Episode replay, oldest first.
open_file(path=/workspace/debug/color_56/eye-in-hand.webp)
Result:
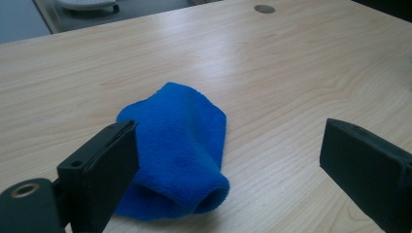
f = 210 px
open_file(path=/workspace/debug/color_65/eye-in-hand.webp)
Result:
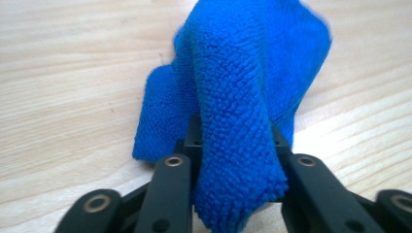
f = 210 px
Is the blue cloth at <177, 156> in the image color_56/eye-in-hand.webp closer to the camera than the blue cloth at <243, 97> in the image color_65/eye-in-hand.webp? No
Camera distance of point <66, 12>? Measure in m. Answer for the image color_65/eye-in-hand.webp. About 0.197 metres
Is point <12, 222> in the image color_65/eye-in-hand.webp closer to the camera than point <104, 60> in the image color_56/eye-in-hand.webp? Yes
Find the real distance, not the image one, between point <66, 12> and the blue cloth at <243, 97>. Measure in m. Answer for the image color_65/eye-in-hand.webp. About 0.210 metres
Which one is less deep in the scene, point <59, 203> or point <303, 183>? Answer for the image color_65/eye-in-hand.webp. Point <303, 183>
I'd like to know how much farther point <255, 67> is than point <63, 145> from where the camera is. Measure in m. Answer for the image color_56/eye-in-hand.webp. About 0.107 metres
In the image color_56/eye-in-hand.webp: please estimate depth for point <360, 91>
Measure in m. About 0.306 metres
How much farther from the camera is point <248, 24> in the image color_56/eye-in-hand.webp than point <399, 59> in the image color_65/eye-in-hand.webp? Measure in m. 0.248 metres
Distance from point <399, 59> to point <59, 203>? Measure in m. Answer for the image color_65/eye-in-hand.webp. About 0.279 metres
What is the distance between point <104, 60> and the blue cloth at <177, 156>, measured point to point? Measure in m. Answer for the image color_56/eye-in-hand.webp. About 0.254 metres
